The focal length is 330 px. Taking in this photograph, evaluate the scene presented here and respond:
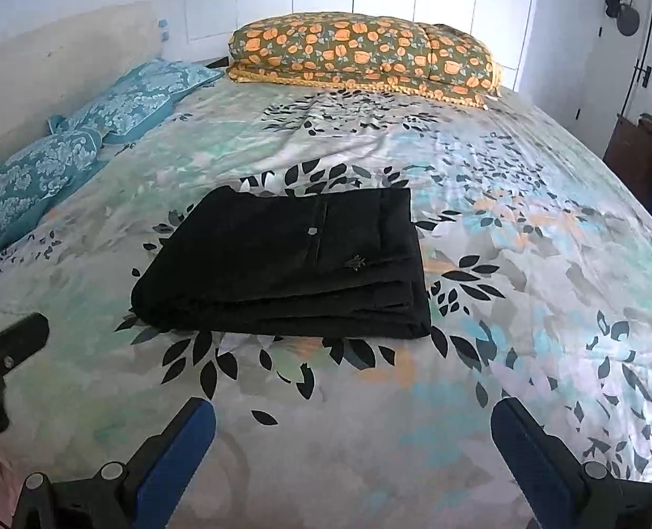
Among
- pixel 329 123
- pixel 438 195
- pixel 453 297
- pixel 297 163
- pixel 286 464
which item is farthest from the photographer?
pixel 329 123

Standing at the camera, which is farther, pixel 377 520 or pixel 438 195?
pixel 438 195

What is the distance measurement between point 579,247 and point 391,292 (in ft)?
1.244

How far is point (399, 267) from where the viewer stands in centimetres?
30.0

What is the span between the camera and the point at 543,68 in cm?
193.7

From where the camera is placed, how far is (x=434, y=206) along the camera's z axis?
1.576 feet

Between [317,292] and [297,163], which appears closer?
[317,292]

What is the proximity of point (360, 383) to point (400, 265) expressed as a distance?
0.378ft

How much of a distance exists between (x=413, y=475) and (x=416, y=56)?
3.583ft

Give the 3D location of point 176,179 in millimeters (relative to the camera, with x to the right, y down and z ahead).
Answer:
(-294, -174, 583)

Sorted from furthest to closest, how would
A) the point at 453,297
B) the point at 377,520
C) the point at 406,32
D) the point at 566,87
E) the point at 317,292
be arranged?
1. the point at 566,87
2. the point at 406,32
3. the point at 453,297
4. the point at 317,292
5. the point at 377,520

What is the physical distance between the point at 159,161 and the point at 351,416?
2.254 ft

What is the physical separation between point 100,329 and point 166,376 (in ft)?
0.425

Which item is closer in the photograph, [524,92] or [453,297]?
[453,297]

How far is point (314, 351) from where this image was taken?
0.296 meters

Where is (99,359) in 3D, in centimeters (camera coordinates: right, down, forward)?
(-25.6, 9.5, 28.9)

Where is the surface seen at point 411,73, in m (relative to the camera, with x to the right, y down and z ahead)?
(0.264, -0.642, 0.923)

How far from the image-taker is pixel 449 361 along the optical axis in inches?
11.12

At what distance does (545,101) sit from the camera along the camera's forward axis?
2.166 m

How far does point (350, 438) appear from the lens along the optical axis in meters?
0.231

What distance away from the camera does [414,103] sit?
89.3cm

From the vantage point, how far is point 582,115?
6.897 ft

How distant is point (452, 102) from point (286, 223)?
0.867 metres
